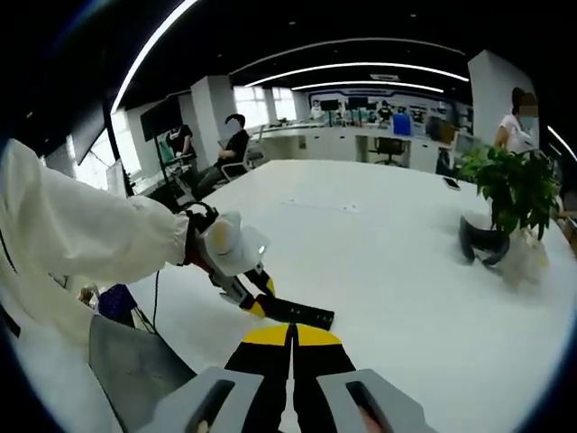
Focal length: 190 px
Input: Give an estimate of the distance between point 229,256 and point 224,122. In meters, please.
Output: 3.59 m
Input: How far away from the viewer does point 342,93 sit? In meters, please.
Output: 4.16 m
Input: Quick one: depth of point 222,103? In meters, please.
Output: 2.77 m
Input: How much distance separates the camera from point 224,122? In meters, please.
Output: 2.93 m
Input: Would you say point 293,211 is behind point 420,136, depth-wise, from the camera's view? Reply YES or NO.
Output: NO
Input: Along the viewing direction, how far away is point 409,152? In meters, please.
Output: 1.95 m
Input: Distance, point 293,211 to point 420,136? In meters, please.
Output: 2.64 m
